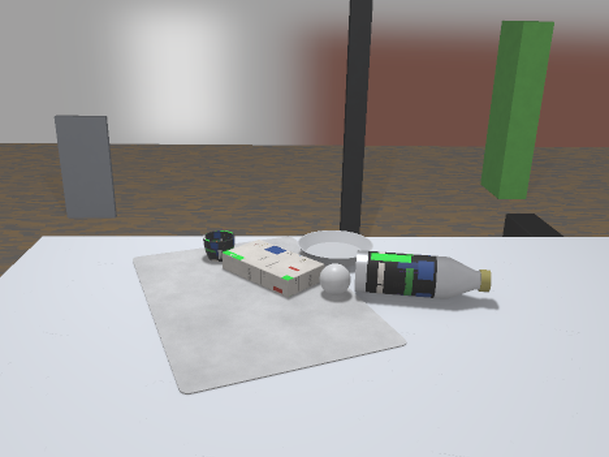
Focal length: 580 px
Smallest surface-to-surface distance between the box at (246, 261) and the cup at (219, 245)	1.2 cm
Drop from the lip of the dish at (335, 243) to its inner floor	1.6 cm
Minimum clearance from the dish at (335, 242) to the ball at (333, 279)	5.0 cm
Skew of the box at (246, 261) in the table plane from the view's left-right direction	42 deg
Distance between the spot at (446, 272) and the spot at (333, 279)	14.9 cm
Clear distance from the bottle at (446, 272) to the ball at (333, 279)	0.6 cm
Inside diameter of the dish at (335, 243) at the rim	11.6 cm
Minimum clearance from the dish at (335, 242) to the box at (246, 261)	2.1 cm
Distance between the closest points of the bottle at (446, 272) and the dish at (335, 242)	3.3 cm
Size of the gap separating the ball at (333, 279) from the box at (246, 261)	1.5 cm
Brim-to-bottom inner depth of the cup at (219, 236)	2.9 cm
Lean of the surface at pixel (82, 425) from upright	90 deg
